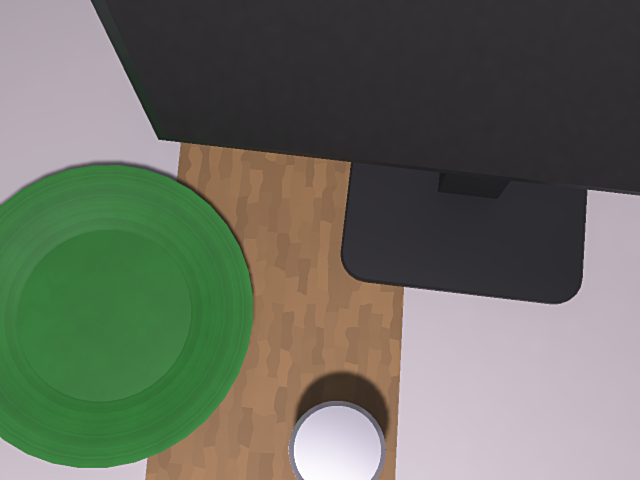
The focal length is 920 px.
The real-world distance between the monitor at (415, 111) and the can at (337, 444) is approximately 26 centimetres.
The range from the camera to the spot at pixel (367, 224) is 84 centimetres.
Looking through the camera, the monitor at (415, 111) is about 64 centimetres away.
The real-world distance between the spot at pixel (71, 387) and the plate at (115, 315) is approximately 7 centimetres.
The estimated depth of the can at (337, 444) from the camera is 70 centimetres.
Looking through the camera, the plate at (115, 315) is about 83 centimetres away.
